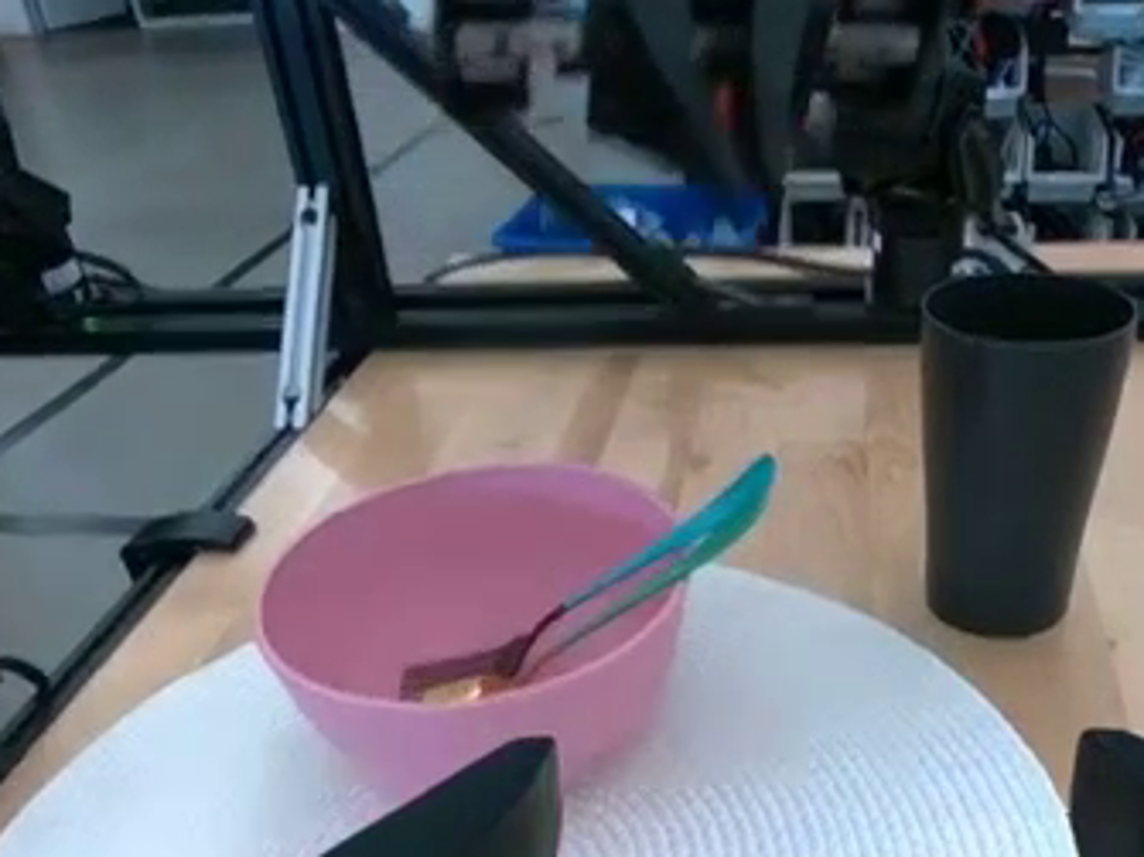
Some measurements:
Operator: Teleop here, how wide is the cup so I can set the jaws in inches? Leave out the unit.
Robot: 2.5
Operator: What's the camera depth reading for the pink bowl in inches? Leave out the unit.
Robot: 16.9
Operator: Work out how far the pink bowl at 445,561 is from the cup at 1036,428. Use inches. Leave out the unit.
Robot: 9.0
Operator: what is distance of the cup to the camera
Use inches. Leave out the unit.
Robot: 15.5
